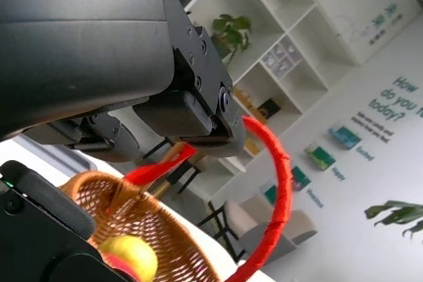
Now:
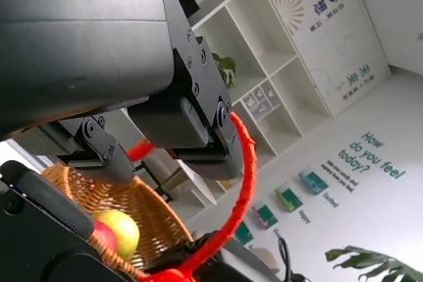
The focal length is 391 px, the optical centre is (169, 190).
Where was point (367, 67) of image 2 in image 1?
[394, 6]
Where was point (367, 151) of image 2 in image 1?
[400, 98]
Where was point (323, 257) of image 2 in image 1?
[362, 215]
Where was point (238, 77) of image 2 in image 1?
[255, 35]
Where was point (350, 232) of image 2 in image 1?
[389, 185]
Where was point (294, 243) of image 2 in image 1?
[330, 202]
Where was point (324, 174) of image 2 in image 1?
[355, 127]
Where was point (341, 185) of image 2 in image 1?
[374, 136]
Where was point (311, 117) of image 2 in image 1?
[336, 68]
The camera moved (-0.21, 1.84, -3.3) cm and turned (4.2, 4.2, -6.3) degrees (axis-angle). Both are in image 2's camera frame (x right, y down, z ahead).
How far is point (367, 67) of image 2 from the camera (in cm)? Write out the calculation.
Same point in image 1: (394, 6)
Lens distortion: small
Without the rotation = (394, 6) rotated by (-4.2, -4.2, 6.3) degrees = (368, 68)
Parallax in x = 368 - 367 = 1 px, too small to triangulate
Depth by eye: about 380.5 cm
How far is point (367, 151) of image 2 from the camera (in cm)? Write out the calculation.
Same point in image 1: (400, 98)
Lens distortion: small
Without the rotation = (400, 98) rotated by (-4.2, -4.2, 6.3) degrees = (367, 154)
Parallax in y = 154 - 151 = 3 px, too small to triangulate
Depth by eye: about 344.0 cm
